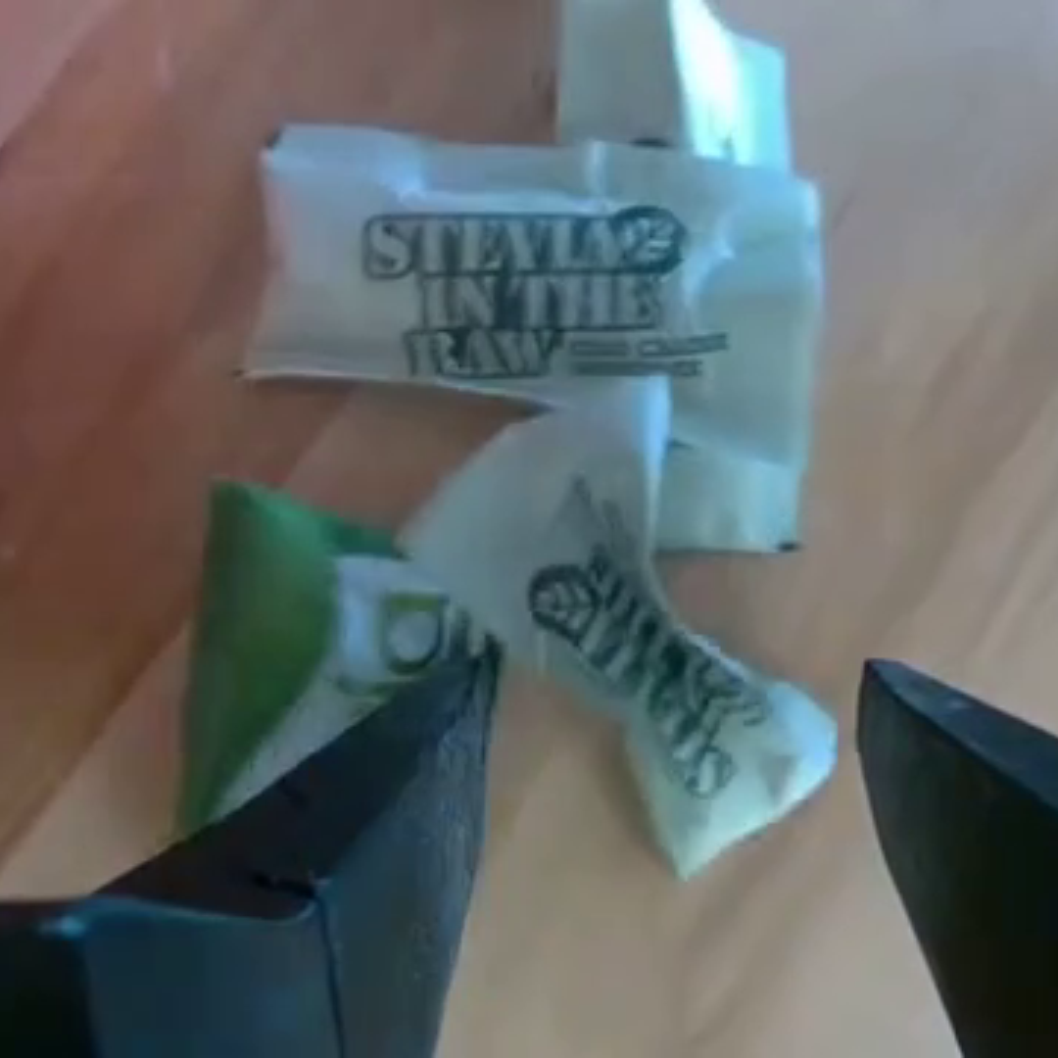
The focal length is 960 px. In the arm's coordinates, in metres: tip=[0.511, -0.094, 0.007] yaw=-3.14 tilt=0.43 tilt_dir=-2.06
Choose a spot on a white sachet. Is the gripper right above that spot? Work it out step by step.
White sachet: pixel (653, 653)
Spot straight below the gripper: (682, 693)
Offset right in the picture ≈ -0.004 m
Offset up in the picture ≈ 0.005 m
Picture right, in the arm's axes = (cos(yaw), sin(yaw)) = (cos(-3.14), sin(-3.14)) = (-1.000, -0.002)
Picture up, in the arm's axes = (-sin(yaw), cos(yaw)) = (0.002, -1.000)
Move = offset right × picture right + offset up × picture up = -0.004 × (-1.000, -0.002) + 0.005 × (0.002, -1.000) = (0.004, -0.005) m
Goal = tip + move = (0.511, -0.094) + (0.004, -0.005) = (0.515, -0.099) m
Length of the move = √(0.004² + (-0.005)²) = 0.006 m
Lined up (within 0.02 m)? 0.006 < 0.02, so yes
